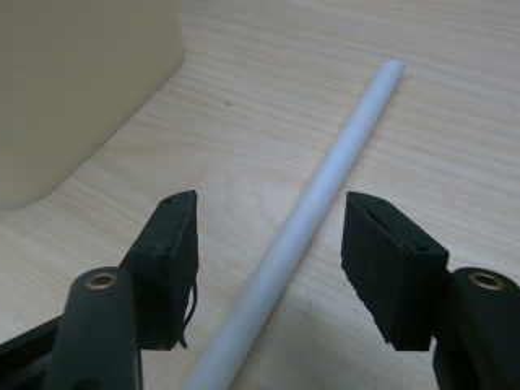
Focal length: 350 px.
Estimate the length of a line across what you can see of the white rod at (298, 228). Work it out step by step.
Actual size ≈ 1.1 cm
Endpoints: (286, 221), (311, 236)
Apparent size = sqrt((311 - 286)^2 + (236 - 221)^2) = 29 px
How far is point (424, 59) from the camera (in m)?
0.20
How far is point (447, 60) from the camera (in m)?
0.20
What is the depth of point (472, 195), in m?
0.15
